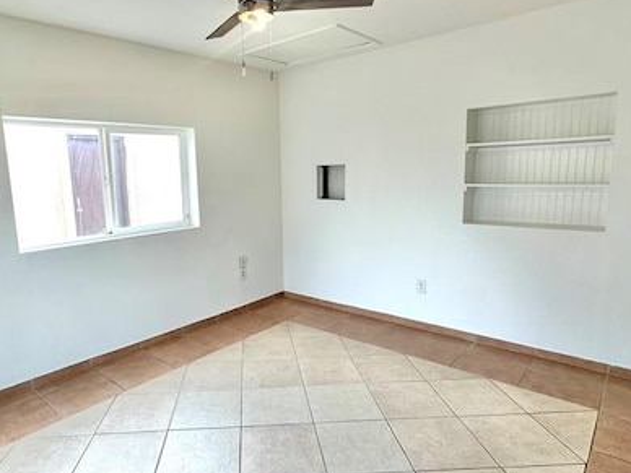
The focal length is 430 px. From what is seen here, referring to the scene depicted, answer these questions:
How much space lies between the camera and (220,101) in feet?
12.2

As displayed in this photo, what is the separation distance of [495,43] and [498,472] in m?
2.71

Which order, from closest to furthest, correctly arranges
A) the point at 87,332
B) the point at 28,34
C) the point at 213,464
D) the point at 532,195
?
the point at 213,464
the point at 28,34
the point at 87,332
the point at 532,195

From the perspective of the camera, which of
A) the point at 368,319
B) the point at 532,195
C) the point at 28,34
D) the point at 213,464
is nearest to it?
the point at 213,464

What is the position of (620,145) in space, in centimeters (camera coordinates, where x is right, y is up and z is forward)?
(181, 55, 286)

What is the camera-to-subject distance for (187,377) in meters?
2.85

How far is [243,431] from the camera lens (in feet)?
7.45

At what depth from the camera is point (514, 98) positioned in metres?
3.19

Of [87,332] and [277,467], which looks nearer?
[277,467]

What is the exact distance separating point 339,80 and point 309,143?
639 millimetres

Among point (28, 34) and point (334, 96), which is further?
point (334, 96)

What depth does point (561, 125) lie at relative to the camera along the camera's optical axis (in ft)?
10.8

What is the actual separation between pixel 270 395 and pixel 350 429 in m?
0.57

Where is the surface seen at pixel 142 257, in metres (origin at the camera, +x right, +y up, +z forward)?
(-1.39, -0.17, 3.22)

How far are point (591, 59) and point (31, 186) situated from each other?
3.64 m

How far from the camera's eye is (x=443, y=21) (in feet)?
10.2

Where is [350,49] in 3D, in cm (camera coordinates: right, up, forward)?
(26, 155, 362)

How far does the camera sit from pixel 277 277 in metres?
4.59

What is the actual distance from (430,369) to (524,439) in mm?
817

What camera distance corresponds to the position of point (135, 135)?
320 cm

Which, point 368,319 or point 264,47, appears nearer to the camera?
point 264,47

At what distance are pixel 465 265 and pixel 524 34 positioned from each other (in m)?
1.66

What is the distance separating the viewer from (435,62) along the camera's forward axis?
11.3 ft
